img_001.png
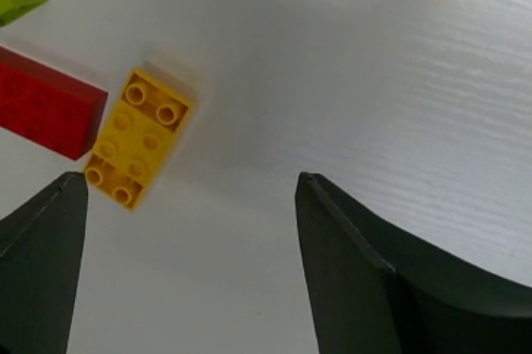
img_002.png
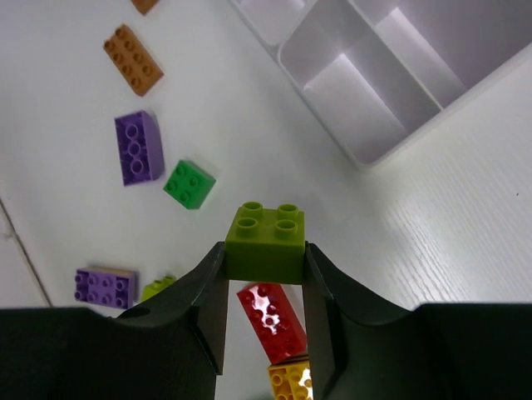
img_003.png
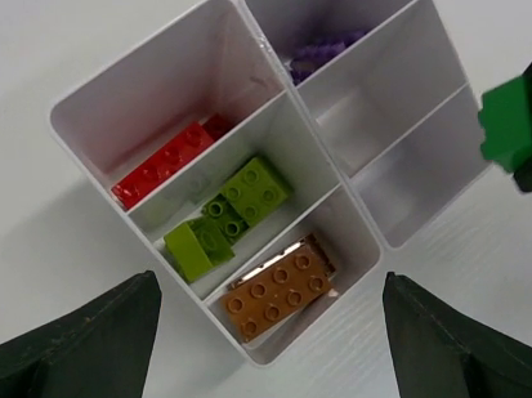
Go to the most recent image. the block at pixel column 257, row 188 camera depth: 0.311 metres
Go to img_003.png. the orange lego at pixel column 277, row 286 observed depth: 0.307 metres
